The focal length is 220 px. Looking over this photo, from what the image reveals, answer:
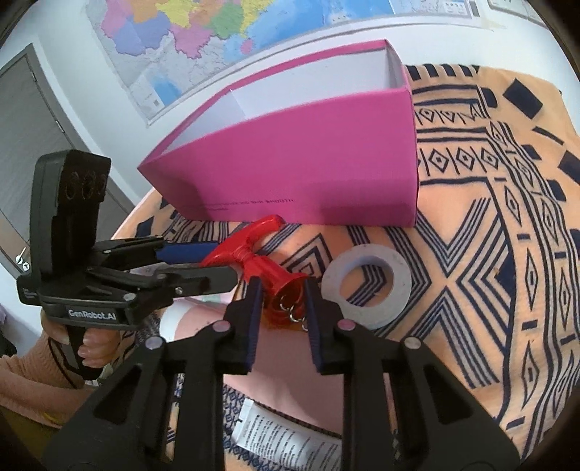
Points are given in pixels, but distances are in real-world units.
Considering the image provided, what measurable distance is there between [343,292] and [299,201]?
77 mm

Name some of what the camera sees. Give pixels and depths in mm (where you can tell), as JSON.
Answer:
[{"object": "patterned cloth", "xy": [488, 254]}, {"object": "white tape roll", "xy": [366, 286], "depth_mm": 135}]

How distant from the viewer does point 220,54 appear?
1.139ft

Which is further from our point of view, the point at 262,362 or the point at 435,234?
the point at 435,234

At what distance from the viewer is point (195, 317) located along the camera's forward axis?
14.0 centimetres

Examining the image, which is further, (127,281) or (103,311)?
(127,281)

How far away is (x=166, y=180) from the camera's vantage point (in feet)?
0.729

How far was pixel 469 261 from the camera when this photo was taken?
108 millimetres

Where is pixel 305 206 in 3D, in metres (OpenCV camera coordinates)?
(0.019, -0.017, 0.177)

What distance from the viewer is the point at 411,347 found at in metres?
0.058

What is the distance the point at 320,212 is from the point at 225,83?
41.2 cm

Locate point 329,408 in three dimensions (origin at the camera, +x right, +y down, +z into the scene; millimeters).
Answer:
(24, 91, 83)

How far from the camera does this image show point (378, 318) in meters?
0.111

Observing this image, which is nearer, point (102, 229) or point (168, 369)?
point (168, 369)

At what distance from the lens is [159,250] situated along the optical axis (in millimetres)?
170

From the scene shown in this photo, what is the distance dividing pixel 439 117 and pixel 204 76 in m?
0.474

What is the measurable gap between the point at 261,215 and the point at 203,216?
3.60 inches

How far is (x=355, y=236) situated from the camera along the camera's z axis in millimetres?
166
